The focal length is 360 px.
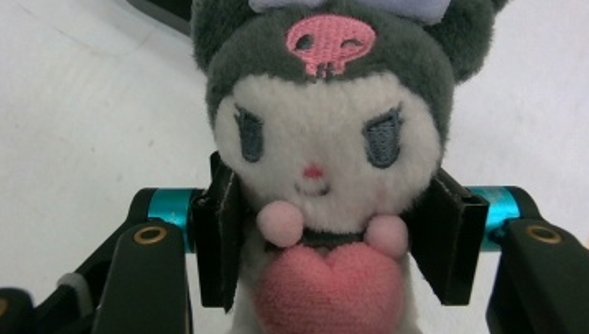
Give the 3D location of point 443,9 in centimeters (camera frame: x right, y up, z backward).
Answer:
(3.0, 3.1, -7.1)

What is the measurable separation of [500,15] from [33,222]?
1.179ft

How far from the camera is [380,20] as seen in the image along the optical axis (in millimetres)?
68

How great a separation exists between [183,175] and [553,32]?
0.892ft

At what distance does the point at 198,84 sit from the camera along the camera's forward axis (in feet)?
0.849

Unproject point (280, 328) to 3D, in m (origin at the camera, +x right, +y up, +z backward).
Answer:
(-0.002, -0.028, -0.062)

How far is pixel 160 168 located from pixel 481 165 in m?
0.212

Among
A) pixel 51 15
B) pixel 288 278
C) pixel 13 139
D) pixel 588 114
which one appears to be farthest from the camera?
pixel 51 15

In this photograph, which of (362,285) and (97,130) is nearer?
(362,285)

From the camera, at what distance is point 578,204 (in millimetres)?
219

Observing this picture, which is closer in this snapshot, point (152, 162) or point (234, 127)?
point (234, 127)

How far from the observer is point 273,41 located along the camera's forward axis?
0.220ft

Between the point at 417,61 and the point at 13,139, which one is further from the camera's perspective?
the point at 13,139

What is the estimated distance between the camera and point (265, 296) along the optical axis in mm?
64

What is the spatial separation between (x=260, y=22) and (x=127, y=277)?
52 mm

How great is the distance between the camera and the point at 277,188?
2.81 inches

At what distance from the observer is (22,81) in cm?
27.3

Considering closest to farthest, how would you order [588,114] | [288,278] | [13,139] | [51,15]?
[288,278] < [588,114] < [13,139] < [51,15]

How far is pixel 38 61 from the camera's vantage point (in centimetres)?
27.6

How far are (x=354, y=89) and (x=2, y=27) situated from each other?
35.5cm

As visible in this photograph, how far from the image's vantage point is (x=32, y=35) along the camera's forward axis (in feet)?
0.926

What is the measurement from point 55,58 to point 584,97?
1.254 feet

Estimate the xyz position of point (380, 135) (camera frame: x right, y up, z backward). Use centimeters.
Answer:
(1.5, 0.6, -6.4)
